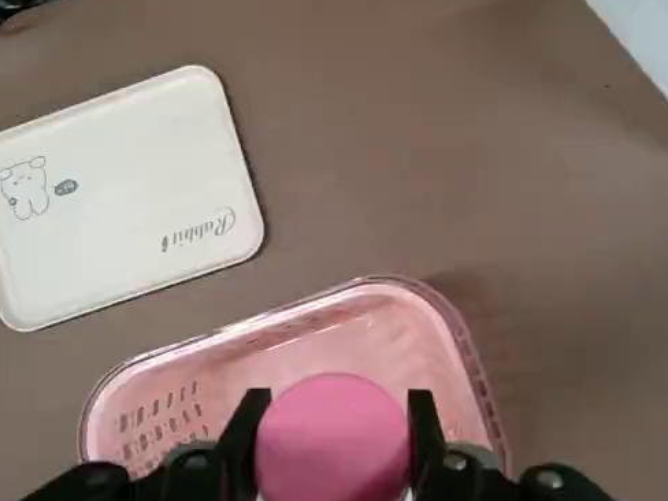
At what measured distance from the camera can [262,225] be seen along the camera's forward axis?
569 mm

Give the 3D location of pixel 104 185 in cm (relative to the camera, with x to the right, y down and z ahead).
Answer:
(-25.1, -7.2, 59.7)

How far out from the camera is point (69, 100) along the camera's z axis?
2.007 feet

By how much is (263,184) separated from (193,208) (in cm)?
8.0

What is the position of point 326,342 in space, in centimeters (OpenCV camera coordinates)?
(-0.7, 9.5, 55.2)

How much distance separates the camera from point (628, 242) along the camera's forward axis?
51.7 cm

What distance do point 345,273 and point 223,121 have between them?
211mm

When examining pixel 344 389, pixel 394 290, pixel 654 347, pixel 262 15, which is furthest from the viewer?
pixel 262 15

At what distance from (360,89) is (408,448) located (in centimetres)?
48.9

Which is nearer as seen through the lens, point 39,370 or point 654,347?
point 654,347

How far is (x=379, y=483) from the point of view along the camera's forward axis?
12.3cm

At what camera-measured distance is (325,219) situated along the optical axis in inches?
22.16

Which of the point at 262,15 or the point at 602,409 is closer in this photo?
the point at 602,409

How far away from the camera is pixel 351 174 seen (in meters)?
0.562

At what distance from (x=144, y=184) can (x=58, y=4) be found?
23.8 centimetres

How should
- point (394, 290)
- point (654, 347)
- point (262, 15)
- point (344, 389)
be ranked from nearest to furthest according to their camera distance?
point (344, 389) → point (394, 290) → point (654, 347) → point (262, 15)

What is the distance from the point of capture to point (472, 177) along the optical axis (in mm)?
543

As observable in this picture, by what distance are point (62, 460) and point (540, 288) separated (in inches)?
21.21

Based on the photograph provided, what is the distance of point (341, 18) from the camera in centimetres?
57.2

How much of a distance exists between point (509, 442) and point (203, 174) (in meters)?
0.424

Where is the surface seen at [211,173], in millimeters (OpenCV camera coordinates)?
(-131, -83, 580)

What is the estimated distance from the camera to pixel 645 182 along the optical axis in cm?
51.7

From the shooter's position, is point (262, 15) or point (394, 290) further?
point (262, 15)
